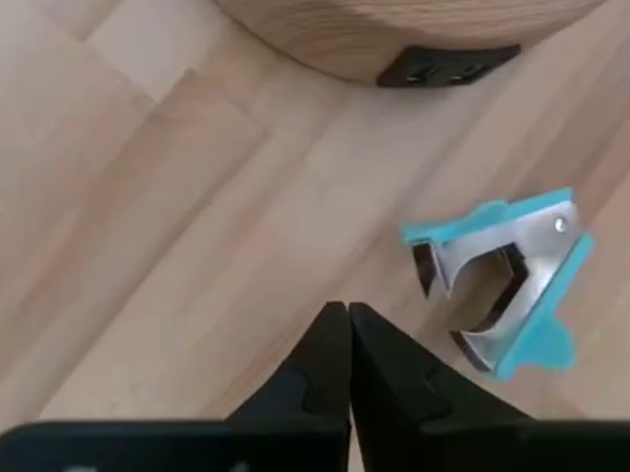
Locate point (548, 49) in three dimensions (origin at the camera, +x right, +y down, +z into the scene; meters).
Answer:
(0.071, -0.057, 0.148)

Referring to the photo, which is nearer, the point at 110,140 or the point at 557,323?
the point at 110,140

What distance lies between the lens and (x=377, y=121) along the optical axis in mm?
137

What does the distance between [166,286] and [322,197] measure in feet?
0.159

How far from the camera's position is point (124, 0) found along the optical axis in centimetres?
12.4

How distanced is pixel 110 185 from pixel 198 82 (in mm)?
35

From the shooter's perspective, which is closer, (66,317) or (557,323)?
(66,317)

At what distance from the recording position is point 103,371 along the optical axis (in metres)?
0.122

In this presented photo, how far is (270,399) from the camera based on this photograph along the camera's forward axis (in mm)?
63

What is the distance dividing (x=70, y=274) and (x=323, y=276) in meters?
0.066

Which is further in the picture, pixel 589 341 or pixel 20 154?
pixel 589 341

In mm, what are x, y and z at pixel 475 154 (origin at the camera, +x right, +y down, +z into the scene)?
(47, -24, 143)

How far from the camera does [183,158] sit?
0.416 feet

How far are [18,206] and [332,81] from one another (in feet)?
0.290

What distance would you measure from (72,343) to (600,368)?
6.11 inches

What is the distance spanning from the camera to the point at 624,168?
6.01 inches

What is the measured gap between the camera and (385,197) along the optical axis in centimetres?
13.8

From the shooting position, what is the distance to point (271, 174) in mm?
131

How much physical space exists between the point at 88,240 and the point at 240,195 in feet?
0.133

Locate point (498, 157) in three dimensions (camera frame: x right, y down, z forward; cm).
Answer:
(5.4, -2.3, 14.5)

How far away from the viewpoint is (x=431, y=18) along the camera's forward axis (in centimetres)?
10.4
